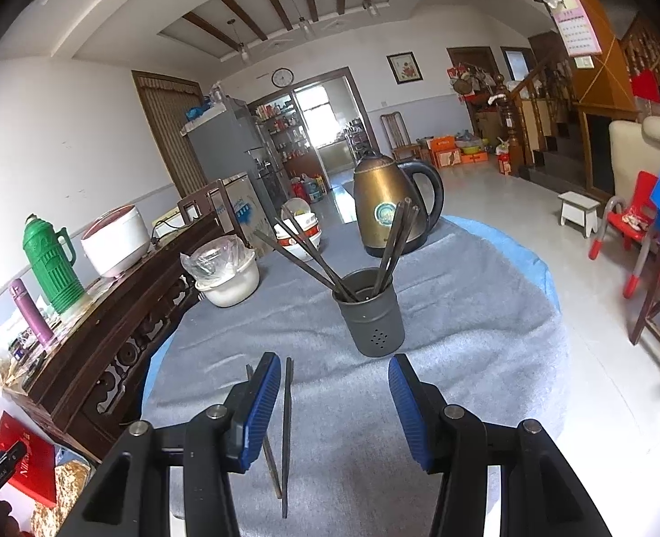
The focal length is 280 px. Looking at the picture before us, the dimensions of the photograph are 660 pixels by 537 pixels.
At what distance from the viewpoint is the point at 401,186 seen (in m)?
0.55

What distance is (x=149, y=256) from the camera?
72.1 cm

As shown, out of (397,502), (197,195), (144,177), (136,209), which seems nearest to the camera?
(397,502)

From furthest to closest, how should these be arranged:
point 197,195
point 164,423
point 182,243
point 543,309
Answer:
point 197,195
point 182,243
point 164,423
point 543,309

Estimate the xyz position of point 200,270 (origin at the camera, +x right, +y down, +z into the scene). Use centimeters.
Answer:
(-32.0, 0.0, 62.8)

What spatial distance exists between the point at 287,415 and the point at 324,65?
194.15 inches

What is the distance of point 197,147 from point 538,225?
3.43m

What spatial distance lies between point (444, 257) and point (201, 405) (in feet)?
1.74

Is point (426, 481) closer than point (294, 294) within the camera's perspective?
Yes

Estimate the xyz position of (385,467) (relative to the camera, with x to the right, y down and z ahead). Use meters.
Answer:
(0.056, 0.200, 0.222)

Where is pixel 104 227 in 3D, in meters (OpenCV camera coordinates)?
(-0.657, -0.133, 0.600)

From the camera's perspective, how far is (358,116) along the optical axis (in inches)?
169.66

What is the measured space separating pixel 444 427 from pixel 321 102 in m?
5.08

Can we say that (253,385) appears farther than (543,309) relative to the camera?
No

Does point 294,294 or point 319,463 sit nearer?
point 319,463

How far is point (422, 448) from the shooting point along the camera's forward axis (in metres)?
0.07

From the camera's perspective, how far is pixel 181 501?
0.22 m

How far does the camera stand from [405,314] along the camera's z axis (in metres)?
0.42

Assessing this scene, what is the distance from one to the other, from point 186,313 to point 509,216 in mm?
2221

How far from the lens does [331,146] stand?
460.4cm

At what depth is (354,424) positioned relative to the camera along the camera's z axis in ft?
0.93

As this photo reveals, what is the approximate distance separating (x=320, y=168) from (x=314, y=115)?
1.00 meters

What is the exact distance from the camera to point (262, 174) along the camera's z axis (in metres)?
2.98
